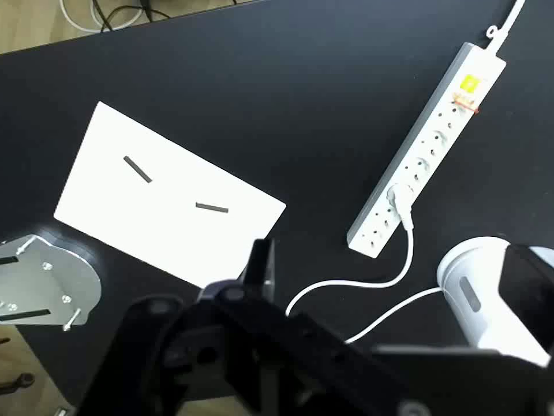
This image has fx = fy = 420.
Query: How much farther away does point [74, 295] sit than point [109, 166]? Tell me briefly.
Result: 11.2 cm, approximately.
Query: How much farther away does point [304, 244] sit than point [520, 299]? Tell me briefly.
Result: 55.6 cm, approximately.
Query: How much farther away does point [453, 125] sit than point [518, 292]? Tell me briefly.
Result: 41.9 cm, approximately.
